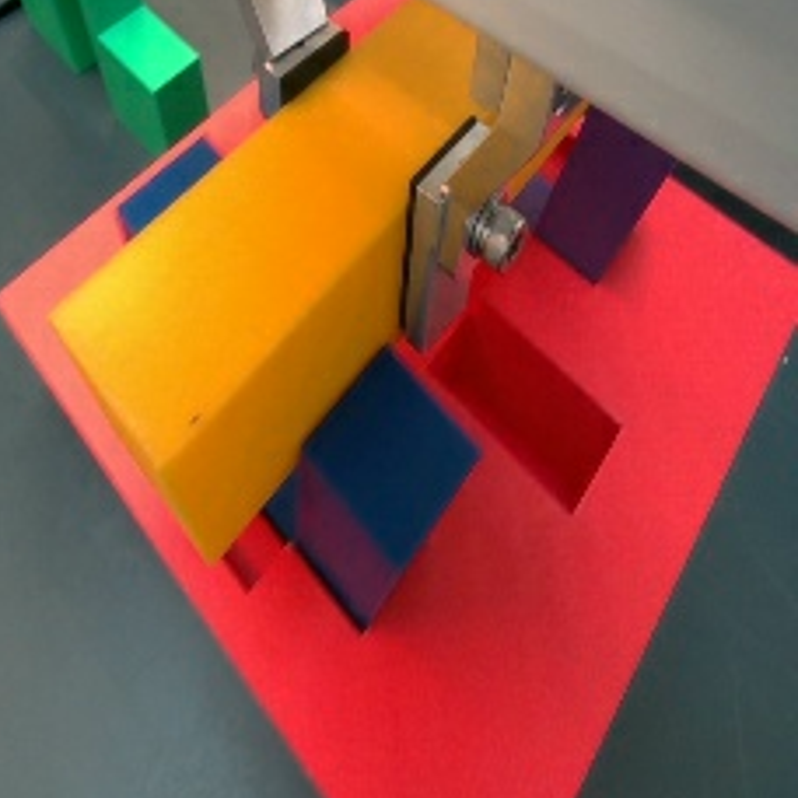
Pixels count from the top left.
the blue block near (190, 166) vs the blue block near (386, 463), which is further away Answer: blue block near (190, 166)
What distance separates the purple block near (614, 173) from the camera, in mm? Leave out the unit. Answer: 184
